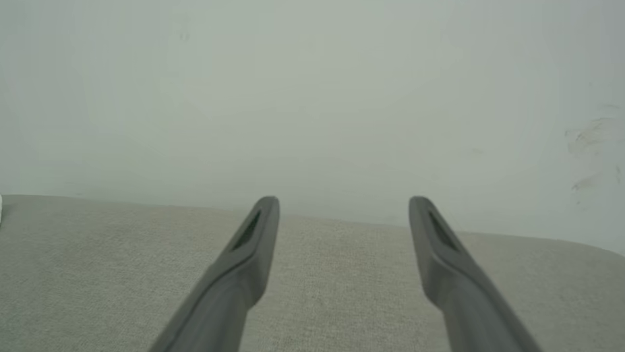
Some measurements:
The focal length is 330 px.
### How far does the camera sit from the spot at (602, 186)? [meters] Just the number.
0.545

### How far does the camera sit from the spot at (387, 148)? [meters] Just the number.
0.610

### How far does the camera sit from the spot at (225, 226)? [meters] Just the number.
0.459

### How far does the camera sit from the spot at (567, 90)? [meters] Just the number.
0.509

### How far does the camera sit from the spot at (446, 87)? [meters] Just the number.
0.552

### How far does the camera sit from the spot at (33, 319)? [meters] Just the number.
0.298

